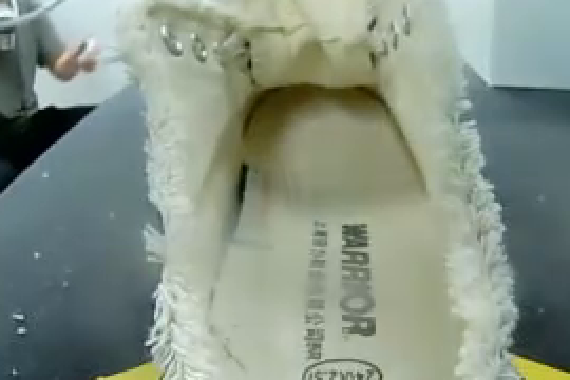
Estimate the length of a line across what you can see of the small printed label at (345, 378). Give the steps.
Real size ≈ 1.8 cm
Opposite edges: (302, 378), (381, 378)
Size in the image = 381 − 302 = 79 px
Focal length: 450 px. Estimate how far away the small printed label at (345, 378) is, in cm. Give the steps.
Distance from the camera = focal length × real size ÷ size in the image = 450 × 1.8 ÷ 79 = 10.3 cm
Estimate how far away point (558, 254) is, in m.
0.162
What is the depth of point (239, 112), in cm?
16.8
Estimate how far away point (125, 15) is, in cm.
10.8
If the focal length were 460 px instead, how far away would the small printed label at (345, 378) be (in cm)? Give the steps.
Distance from the camera = focal length × real size ÷ size in the image = 460 × 1.8 ÷ 79 = 10.5 cm
